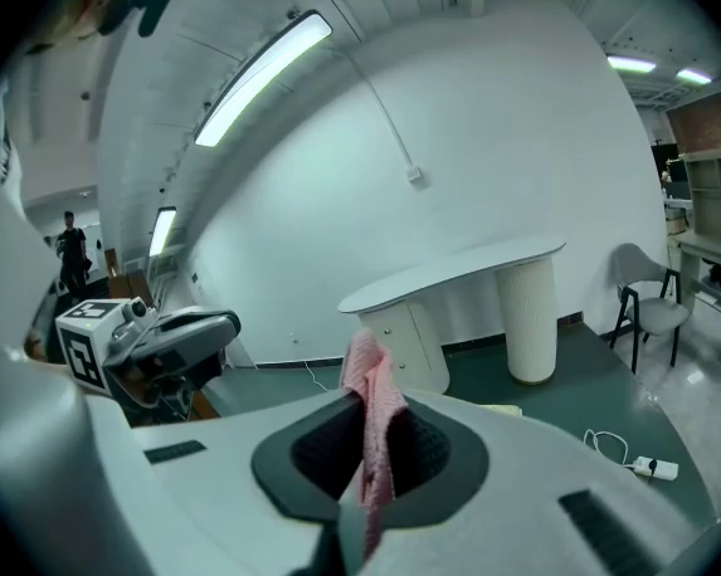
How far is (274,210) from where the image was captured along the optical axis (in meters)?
1.654

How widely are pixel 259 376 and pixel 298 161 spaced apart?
274.6 cm

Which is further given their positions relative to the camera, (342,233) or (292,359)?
(292,359)

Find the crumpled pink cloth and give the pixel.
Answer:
(368, 391)

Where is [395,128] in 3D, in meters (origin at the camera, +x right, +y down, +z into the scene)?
(0.224, -1.080, 1.047)

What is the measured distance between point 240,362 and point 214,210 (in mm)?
2580

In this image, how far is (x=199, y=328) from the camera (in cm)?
12.6

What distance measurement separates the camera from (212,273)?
8.193 ft

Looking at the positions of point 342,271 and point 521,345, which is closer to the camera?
point 521,345

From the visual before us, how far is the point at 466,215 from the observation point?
1069 millimetres

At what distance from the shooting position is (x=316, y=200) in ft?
4.768

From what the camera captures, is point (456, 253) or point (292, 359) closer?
point (456, 253)

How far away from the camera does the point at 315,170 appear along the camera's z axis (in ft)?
4.500

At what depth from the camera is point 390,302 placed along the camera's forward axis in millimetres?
816

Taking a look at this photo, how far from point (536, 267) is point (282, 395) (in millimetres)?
2317

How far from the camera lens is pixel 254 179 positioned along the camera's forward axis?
1.638 meters

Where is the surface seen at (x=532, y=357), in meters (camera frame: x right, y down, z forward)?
(0.897, 0.366, 0.732)

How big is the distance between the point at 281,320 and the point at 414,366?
1681mm
